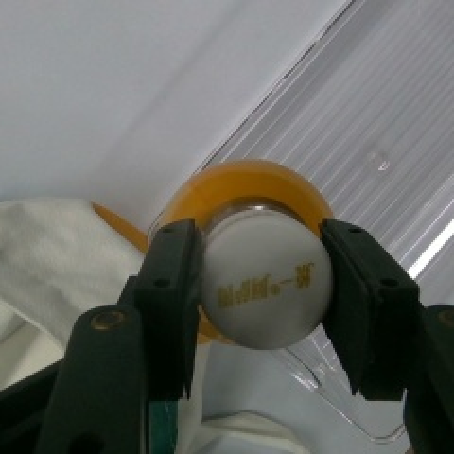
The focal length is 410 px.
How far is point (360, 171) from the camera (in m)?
0.264
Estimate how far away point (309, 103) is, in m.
0.258
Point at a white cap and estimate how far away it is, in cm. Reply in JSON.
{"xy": [267, 275], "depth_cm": 8.8}
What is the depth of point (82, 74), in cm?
24.9
